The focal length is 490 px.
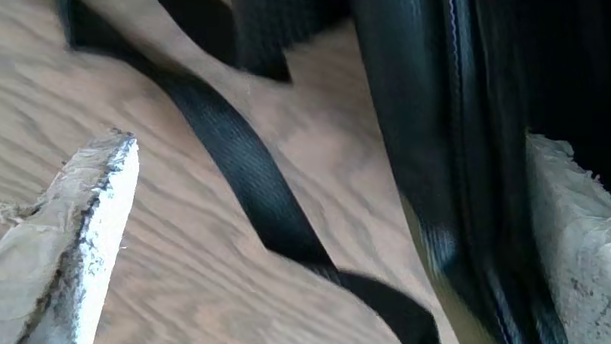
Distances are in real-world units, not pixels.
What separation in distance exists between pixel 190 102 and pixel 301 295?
12.6cm

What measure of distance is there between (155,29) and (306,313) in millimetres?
176

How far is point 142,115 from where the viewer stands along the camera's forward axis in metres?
0.251

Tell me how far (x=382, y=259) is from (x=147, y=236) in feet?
0.449

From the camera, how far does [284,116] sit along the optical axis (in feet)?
0.774

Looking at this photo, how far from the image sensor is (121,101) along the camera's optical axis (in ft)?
0.822

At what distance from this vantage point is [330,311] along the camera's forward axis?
28.1 cm

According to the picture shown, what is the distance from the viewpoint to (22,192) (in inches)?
11.28

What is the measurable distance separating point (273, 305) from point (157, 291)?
75 mm

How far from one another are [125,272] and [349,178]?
6.17 inches

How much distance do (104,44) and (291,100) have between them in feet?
0.321

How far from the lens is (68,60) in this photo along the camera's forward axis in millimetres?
246

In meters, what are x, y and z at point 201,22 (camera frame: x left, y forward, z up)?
(0.049, 0.224, 0.069)

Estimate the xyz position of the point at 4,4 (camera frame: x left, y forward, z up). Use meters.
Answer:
(0.153, 0.239, 0.085)

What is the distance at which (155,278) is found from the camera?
295 mm

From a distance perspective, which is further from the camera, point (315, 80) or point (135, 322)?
point (135, 322)

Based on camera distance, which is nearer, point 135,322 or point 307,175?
point 307,175

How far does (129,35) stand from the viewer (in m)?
0.233

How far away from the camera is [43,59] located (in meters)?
0.248

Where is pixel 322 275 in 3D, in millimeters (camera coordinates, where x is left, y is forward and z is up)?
(-9, 271, -58)
